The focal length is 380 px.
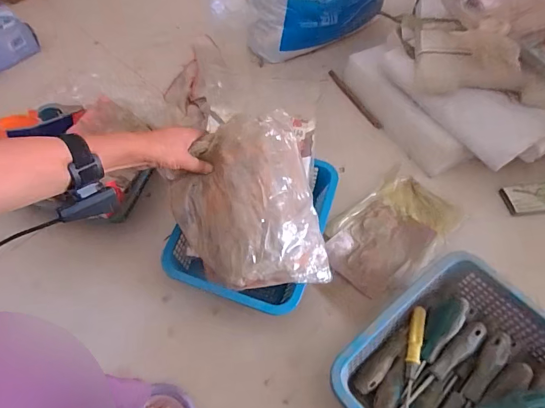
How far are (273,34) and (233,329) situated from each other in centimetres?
65.2

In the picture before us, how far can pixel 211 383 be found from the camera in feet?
1.786

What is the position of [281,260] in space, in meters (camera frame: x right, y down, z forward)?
(0.012, 0.075, 0.513)

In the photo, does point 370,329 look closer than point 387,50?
Yes

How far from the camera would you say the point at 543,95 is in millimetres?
669

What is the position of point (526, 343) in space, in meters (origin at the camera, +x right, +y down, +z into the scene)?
(0.352, 0.195, 0.556)

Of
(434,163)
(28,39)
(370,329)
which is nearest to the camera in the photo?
(370,329)

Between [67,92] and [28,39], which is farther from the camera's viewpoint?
[28,39]

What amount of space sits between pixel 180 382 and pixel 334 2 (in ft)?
2.552

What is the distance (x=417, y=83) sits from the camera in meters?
0.710

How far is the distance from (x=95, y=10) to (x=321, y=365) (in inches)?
47.86

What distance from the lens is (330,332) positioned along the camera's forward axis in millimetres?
582

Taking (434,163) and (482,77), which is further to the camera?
(434,163)

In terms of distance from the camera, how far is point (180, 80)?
0.834 metres

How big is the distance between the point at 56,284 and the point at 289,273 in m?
0.396

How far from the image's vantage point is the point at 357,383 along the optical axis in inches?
20.39

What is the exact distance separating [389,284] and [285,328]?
175mm

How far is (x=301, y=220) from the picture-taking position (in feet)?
1.757

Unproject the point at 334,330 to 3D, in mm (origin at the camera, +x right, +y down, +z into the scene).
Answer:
(92, 190, 583)

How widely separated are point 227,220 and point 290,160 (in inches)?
4.99

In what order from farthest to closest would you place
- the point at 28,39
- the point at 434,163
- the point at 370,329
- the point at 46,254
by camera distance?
the point at 28,39
the point at 434,163
the point at 46,254
the point at 370,329

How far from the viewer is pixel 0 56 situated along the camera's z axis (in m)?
0.931

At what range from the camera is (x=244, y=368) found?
0.558 metres
